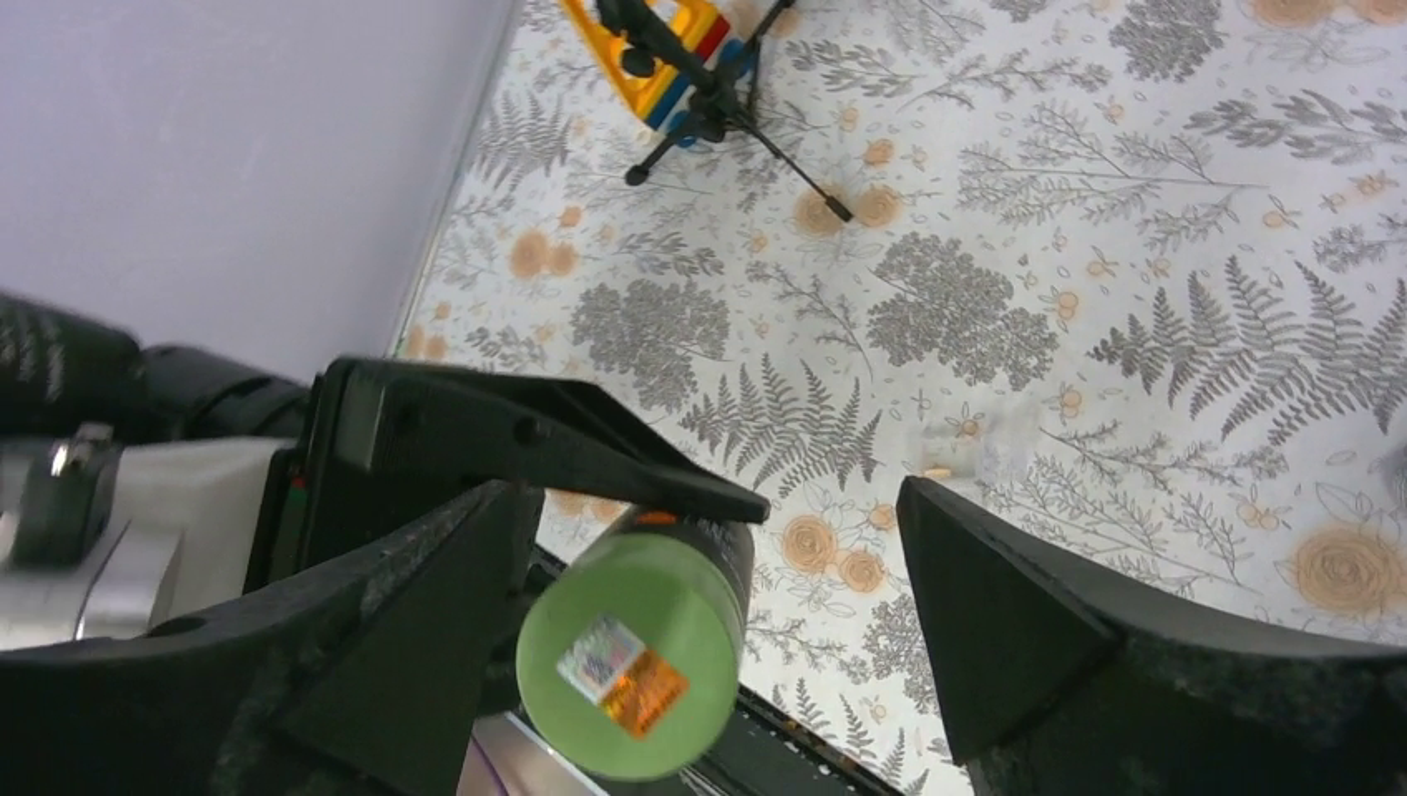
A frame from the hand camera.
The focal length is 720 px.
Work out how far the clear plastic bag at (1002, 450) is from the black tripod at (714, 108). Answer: 29.9 centimetres
